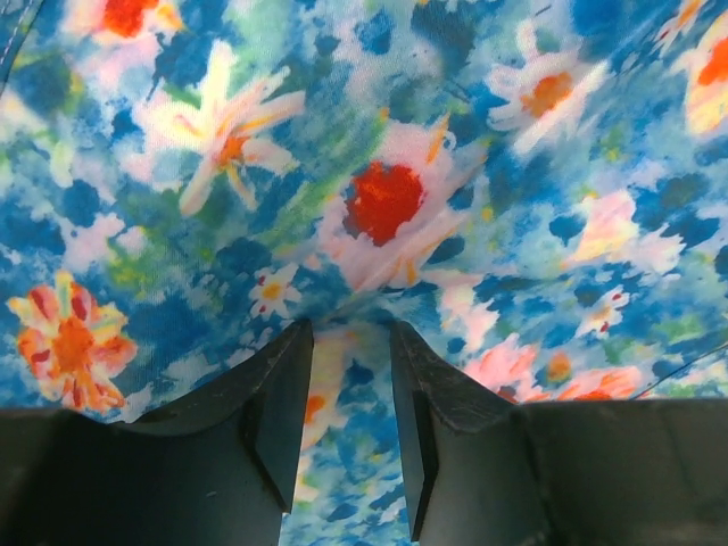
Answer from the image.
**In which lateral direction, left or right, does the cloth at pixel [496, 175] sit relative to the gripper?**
Should be right.

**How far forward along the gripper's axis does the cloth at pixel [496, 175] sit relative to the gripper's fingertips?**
The cloth at pixel [496, 175] is 0.020 m ahead.

